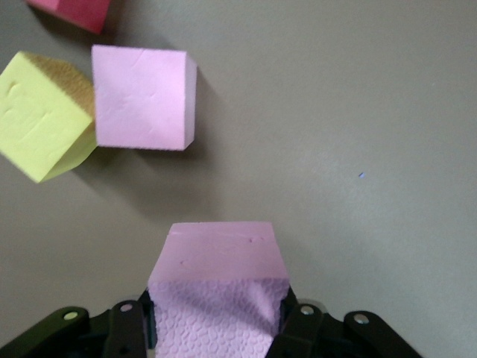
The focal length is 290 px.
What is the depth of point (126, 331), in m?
0.094
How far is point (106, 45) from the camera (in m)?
0.231
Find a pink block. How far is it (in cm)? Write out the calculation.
Position in the image: (144, 86)
Opposite edges: (141, 147), (145, 49)
Span in pixels = sqrt((145 - 141)^2 + (147 - 49)^2) = 98 px
Physical span: about 6.2 cm
Distance from the camera = focal length * physical span / span in pixels = 290 * 6.2 / 98 = 18.3 cm
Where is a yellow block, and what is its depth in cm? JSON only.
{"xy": [47, 97], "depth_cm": 18.5}
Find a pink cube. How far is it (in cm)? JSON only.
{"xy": [86, 14], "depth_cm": 20.2}
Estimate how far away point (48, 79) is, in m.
0.183
